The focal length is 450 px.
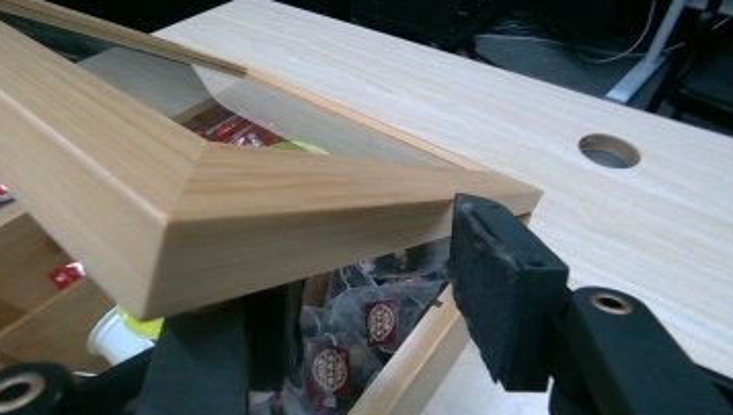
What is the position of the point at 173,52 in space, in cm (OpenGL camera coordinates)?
(-11.9, 9.6, -26.6)

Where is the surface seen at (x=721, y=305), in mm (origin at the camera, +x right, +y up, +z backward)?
(222, -61, -293)

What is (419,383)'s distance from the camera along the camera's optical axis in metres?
0.192

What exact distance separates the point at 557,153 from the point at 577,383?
0.370 metres

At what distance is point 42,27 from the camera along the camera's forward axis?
0.618 ft

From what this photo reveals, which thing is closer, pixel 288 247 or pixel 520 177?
pixel 288 247

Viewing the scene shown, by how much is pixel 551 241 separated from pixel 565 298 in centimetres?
27.5

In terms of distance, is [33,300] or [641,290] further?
[641,290]

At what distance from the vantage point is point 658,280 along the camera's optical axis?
12.00 inches

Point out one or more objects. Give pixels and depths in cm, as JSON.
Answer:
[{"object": "lid", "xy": [216, 200], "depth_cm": 5.8}]

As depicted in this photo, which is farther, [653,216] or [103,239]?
[653,216]

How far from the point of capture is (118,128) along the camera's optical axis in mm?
69

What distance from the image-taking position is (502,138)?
1.361ft

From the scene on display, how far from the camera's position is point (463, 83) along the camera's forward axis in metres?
0.485

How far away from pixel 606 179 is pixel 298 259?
37.1 centimetres

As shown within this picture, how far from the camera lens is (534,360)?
0.074 meters

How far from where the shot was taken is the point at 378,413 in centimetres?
16.4

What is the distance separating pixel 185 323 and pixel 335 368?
0.129 metres
